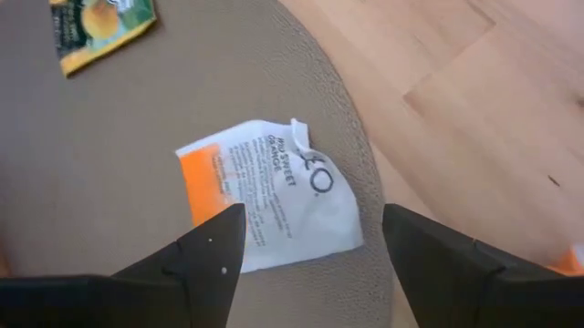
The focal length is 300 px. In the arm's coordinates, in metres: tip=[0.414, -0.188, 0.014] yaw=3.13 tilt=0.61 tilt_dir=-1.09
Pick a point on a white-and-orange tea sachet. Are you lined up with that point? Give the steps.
White-and-orange tea sachet: pixel (269, 193)
Going straight down, the gripper lands at: (327, 216)
Gap right in the image ≈ -0.025 m
Gap up in the image ≈ 0.010 m
Image right, in the arm's axes = (cos(yaw), sin(yaw)) = (cos(3.13), sin(3.13)) = (-1.000, 0.012)
Image up, in the arm's axes = (-sin(yaw), cos(yaw)) = (-0.012, -1.000)
Move = gap right * image right + gap up * image up = -0.025 * (-1.000, 0.012) + 0.010 * (-0.012, -1.000) = (0.025, -0.010) m
Goal = tip + move = (0.414, -0.188) + (0.025, -0.010) = (0.439, -0.198) m
Length of the move = sqrt(0.025^2 + (-0.010)^2) = 0.027 m
Lined up (within 0.02 m)? 0.027 >= 0.02, so no
